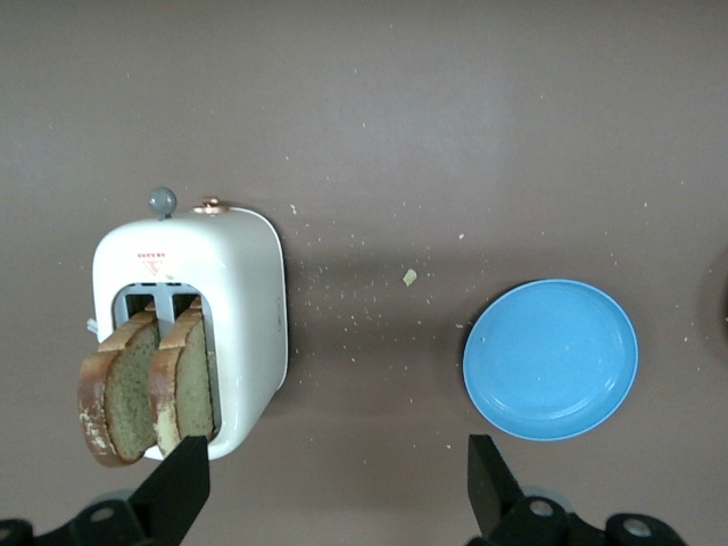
the point at 81,159 or the toast @ 154,386 in front: The toast @ 154,386.
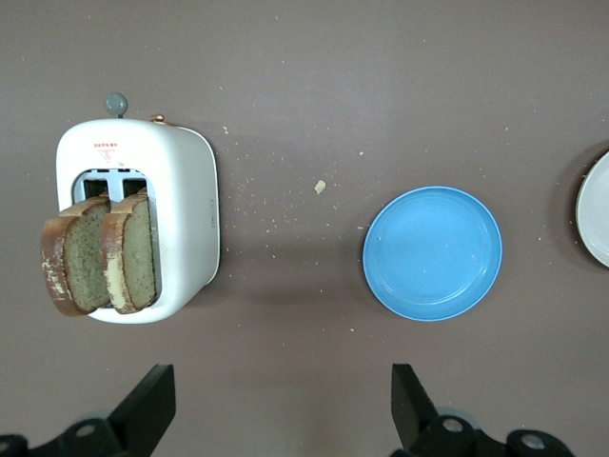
the blue plate @ 433,252 or the white toaster @ 181,209 in front: The white toaster.
